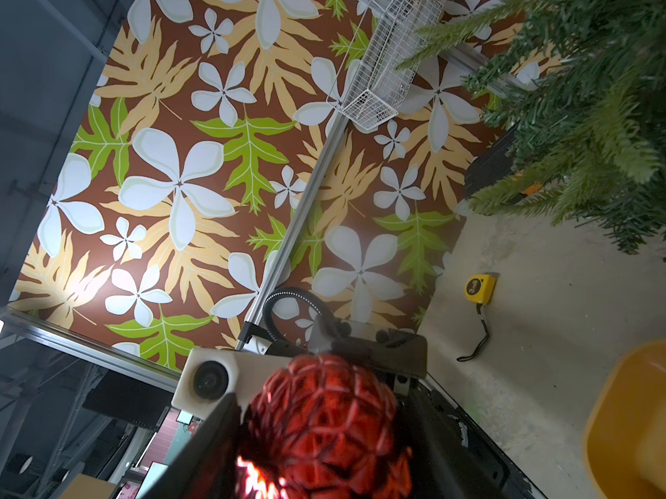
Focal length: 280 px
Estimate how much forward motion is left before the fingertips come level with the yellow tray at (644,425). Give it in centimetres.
About 12.7cm
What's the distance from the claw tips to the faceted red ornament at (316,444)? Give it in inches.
About 0.6in
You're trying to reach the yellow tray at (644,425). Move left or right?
Right
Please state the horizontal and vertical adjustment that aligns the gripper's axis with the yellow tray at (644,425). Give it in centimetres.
Right 34.2cm, down 20.0cm
